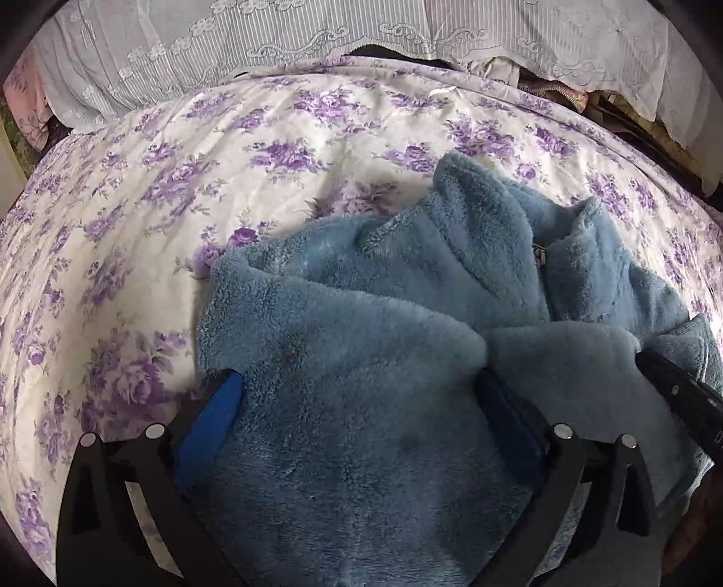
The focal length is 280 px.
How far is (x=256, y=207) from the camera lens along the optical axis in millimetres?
157

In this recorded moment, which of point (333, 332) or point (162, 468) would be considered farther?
point (333, 332)

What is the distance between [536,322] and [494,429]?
0.190 feet

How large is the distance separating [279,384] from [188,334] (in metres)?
0.051

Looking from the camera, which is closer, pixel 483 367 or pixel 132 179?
pixel 483 367

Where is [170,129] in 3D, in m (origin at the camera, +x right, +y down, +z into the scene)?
(-0.224, -0.201, 0.230)

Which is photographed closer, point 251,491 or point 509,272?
point 251,491

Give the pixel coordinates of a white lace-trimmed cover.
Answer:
(315,41)

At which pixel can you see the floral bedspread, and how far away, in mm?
(180, 188), 163 mm

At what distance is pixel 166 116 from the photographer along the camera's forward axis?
25.8cm

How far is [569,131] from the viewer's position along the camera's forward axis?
0.222 meters

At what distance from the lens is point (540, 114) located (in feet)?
0.767

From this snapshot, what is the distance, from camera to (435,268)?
119 mm

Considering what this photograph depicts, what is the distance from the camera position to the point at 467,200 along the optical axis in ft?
0.417

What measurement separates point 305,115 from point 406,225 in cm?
17.9

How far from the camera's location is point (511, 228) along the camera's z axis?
0.121 meters

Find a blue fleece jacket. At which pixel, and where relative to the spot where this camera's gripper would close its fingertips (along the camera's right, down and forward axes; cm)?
(371, 361), offset (0.5, -1.3, -4.0)

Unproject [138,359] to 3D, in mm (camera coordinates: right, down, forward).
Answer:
(-101, 29, 95)

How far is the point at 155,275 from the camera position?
0.393ft

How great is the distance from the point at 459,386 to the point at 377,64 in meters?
0.389
